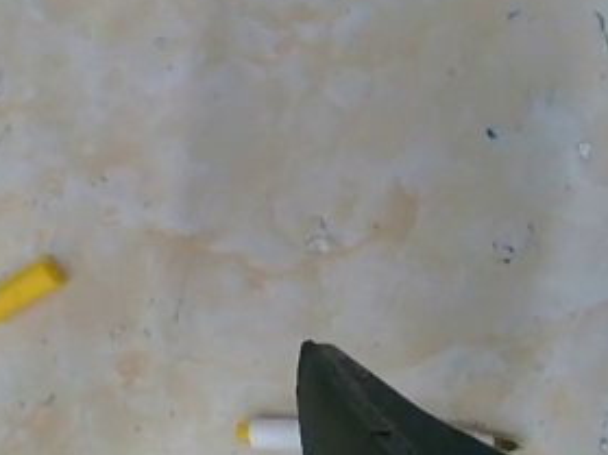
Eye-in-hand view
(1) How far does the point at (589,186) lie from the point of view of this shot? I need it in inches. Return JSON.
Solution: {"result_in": 10}
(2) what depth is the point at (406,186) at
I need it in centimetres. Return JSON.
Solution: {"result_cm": 28}
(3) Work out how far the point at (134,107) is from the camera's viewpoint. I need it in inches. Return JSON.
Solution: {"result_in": 12}
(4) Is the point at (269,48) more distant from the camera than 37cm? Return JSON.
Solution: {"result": false}
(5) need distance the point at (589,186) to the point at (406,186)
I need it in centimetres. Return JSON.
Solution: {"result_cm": 5}
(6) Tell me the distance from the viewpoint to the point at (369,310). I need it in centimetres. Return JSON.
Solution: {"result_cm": 28}
